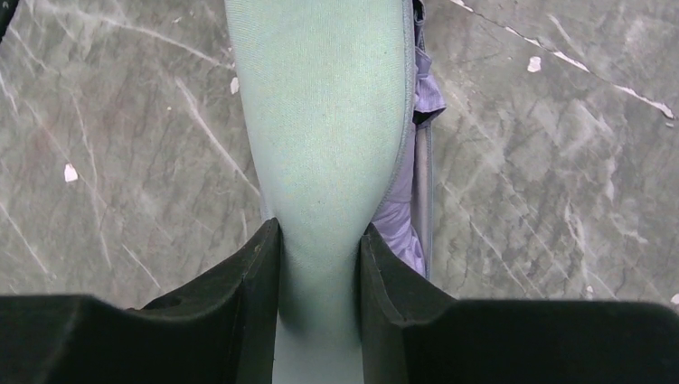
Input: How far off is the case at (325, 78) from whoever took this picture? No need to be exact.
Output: approximately 13 cm
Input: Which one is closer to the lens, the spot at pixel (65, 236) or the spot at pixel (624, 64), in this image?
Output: the spot at pixel (624, 64)
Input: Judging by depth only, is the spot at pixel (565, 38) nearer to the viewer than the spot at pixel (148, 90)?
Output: yes
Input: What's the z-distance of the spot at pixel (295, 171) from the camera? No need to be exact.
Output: approximately 13 cm
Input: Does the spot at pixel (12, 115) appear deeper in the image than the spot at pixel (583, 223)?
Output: yes
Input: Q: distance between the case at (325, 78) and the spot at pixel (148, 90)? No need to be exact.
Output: approximately 13 cm
